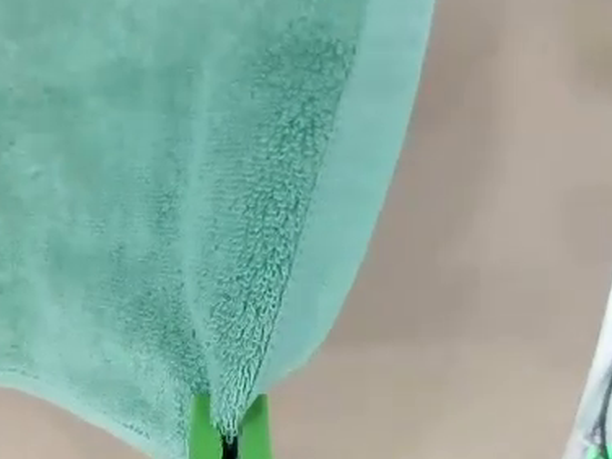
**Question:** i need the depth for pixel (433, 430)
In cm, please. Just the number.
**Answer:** 27.2

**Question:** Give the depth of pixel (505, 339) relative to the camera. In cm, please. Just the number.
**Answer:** 26.7

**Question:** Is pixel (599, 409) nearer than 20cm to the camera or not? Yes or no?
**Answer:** no

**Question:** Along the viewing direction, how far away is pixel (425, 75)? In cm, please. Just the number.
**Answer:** 23.3

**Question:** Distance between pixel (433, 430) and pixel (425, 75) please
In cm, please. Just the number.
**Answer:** 16.4

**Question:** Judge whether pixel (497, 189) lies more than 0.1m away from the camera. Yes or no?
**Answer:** yes

